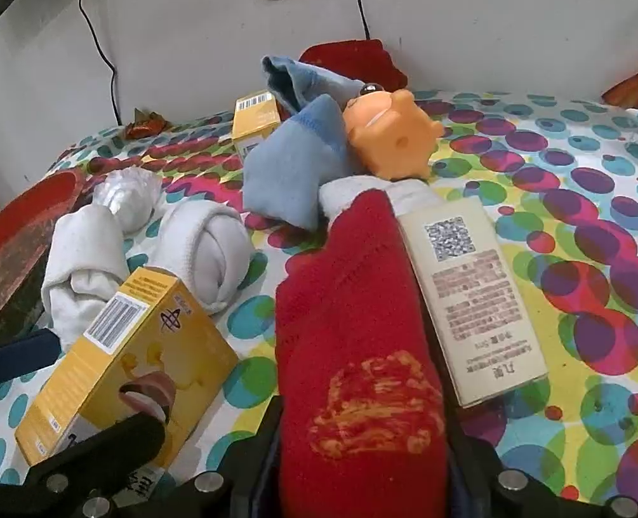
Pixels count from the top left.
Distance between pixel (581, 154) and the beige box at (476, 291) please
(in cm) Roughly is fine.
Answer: Estimated: 18 cm.
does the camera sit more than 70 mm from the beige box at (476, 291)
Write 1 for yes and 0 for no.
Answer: 1
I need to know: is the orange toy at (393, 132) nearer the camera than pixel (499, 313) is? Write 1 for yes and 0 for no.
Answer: 0
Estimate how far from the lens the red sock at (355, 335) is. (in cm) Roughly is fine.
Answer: I'd say 9 cm.
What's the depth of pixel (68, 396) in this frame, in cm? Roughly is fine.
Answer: It's roughly 10 cm from the lens.
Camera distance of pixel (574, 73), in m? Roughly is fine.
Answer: Approximately 0.26 m.
